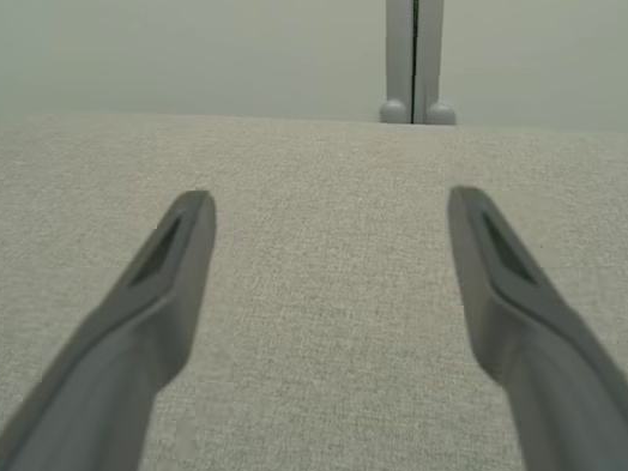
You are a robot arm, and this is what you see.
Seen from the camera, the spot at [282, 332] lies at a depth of 0.288 metres.
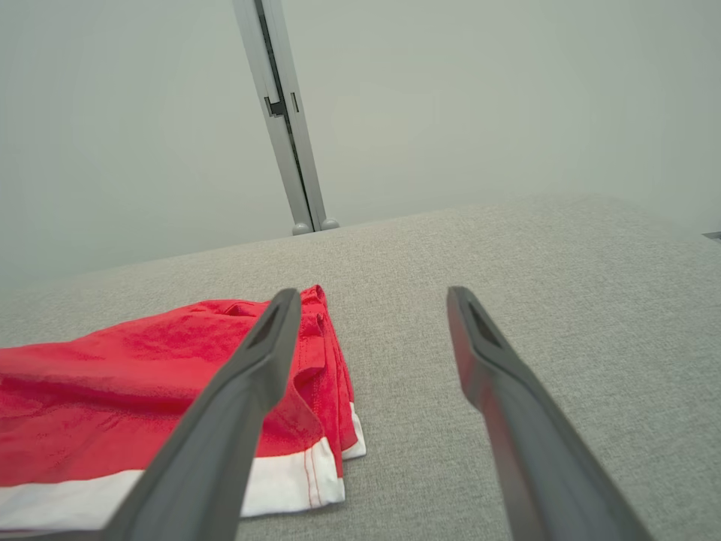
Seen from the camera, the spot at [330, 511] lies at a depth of 0.186 metres.
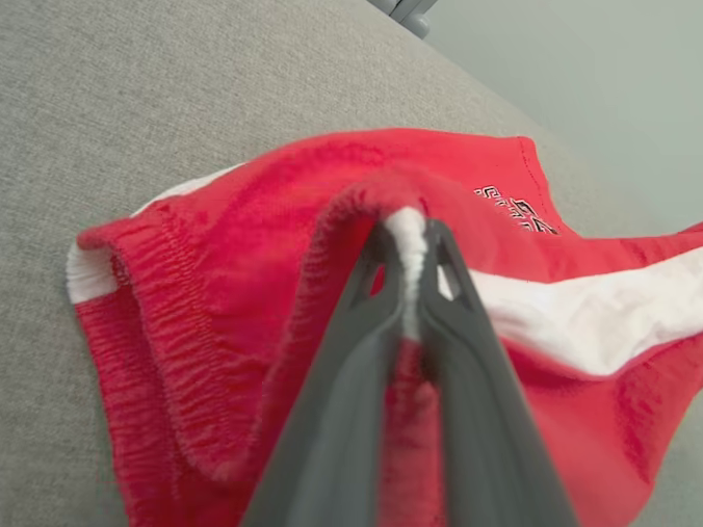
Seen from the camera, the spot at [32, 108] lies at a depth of 0.177 metres.
